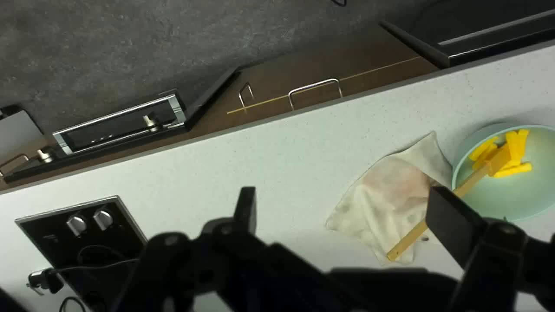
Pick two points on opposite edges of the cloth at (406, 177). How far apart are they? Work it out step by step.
Real size ≈ 24.9 cm
Edges: (358, 238), (436, 140)
Size in the image = √((436 - 358)² + (238 - 140)²) = 125 px
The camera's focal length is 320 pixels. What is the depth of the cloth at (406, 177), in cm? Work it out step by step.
Distance = focal length · real size / size in the image = 320 · 24.9 / 125 = 63.7 cm
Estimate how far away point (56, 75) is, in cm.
164.0
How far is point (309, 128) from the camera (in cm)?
56.9
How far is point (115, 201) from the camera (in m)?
0.712
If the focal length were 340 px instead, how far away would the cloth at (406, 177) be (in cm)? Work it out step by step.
Distance = focal length · real size / size in the image = 340 · 24.9 / 125 = 67.7 cm
